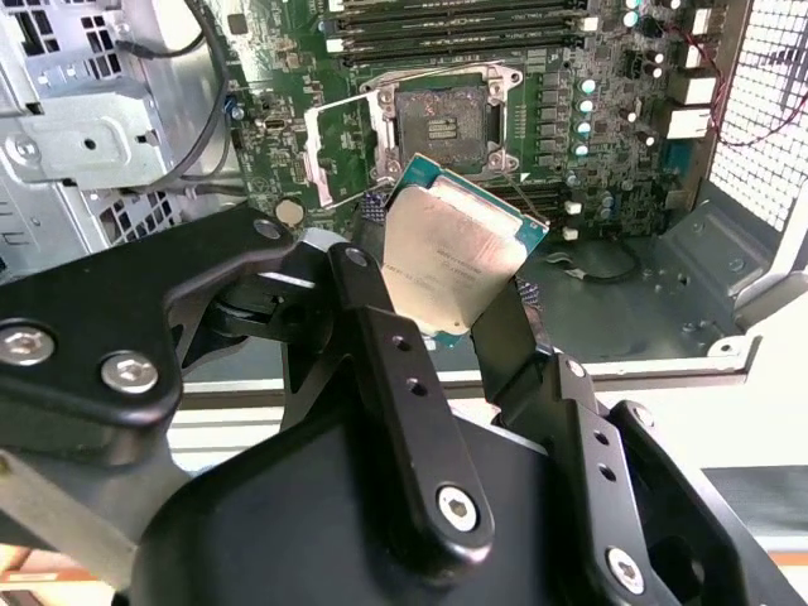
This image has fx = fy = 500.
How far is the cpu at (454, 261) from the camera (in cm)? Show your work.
True size ≈ 4.1 cm
Opposite edges: (385, 221), (502, 289)
Apparent size = sqrt((502 - 385)^2 + (289 - 221)^2) = 135 px
Distance from the camera = focal length * true size / apparent size = 500 * 4.1 / 135 = 15.2 cm
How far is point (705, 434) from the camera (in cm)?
27.3
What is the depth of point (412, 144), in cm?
33.7
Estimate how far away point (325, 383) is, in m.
0.09
